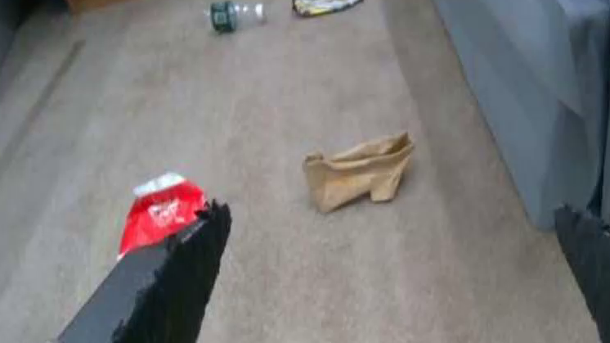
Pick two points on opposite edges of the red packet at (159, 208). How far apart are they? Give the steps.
True span ≈ 13.9 cm
Edge pixels: (124, 226), (200, 188)
Apparent span = sqrt((200 - 124)^2 + (226 - 188)^2) = 85 px
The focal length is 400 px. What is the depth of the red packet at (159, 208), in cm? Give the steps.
Distance from the camera = focal length * true span / apparent span = 400 * 13.9 / 85 = 65.4 cm
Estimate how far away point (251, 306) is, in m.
0.596
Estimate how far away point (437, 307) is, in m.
0.549
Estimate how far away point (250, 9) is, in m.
1.140
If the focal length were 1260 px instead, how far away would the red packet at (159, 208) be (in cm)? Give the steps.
Distance from the camera = focal length * true span / apparent span = 1260 * 13.9 / 85 = 206.0 cm
